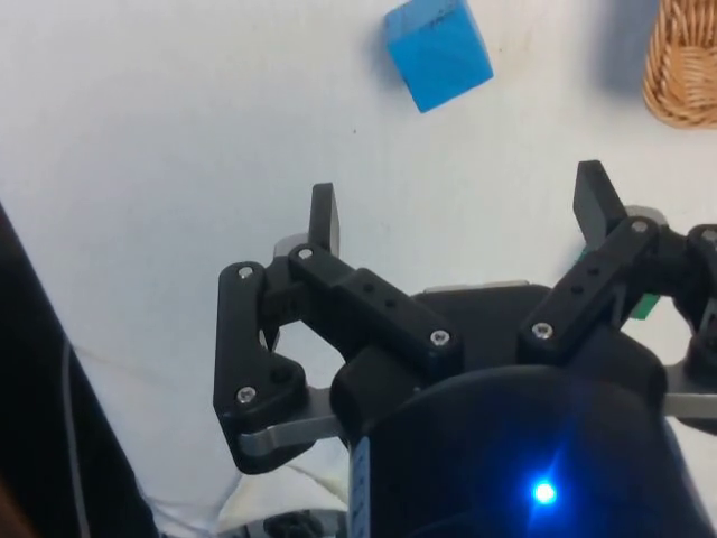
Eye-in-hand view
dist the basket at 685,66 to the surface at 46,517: 111.2 cm
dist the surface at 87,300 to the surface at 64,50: 22.9 cm
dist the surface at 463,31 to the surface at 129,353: 43.2 cm
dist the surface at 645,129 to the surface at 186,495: 62.5 cm
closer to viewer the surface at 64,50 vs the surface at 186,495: the surface at 64,50
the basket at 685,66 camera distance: 42.1 cm
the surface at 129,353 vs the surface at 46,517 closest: the surface at 129,353
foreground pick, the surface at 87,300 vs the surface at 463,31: the surface at 463,31
